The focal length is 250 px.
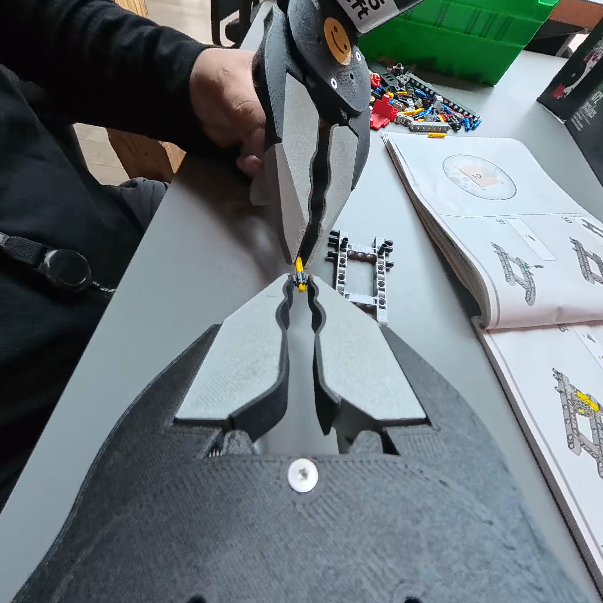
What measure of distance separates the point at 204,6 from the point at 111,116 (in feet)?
11.005

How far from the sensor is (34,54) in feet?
0.703

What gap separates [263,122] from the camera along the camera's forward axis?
171mm

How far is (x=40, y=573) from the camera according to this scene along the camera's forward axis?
0.041 m

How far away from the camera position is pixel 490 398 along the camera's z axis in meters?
0.173

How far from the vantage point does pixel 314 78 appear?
15.0 cm

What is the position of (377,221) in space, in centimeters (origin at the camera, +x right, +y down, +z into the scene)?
(7.3, -7.6, 24.2)

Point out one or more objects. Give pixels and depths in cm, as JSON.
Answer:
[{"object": "green bin", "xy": [457, 35], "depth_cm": 38.2}]

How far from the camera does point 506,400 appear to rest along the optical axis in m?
0.174

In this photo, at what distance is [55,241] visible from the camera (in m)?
0.176

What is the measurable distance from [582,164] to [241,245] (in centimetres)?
46.0

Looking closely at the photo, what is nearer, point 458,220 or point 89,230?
point 89,230

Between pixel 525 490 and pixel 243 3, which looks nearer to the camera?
pixel 525 490

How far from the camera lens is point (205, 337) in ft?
0.294

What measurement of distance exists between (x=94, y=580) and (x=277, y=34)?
20.8 cm

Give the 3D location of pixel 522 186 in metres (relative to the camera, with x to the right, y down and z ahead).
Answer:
(0.254, -0.132, 0.291)

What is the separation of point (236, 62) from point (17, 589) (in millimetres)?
318

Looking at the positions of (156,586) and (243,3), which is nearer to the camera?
(156,586)
